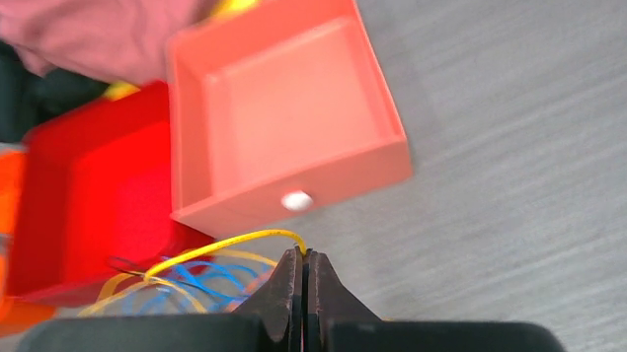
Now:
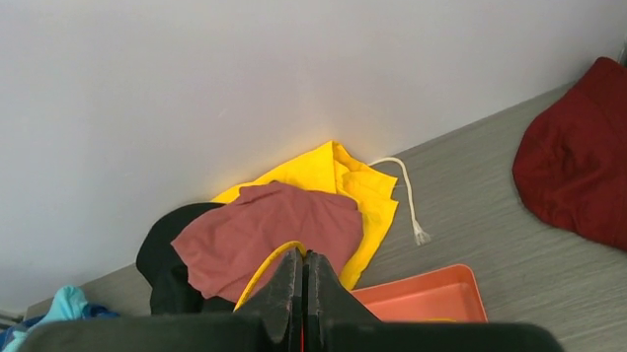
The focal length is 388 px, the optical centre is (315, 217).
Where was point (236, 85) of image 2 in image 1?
out of view
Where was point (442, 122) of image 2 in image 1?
out of view
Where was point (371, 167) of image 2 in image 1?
out of view
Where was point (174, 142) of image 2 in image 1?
out of view
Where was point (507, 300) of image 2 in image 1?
[395, 27]
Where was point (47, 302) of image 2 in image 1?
out of view
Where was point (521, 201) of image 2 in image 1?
out of view
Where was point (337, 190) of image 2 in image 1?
out of view
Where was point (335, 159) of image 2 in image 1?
out of view
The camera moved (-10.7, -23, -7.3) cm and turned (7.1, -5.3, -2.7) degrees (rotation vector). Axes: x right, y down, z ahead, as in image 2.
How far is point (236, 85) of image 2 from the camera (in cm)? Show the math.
Match in image 1: out of view, so can't triangulate
Depth ~ 45.2 cm
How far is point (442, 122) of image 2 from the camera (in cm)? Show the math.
Match in image 1: out of view, so can't triangulate
Depth ~ 56.8 cm
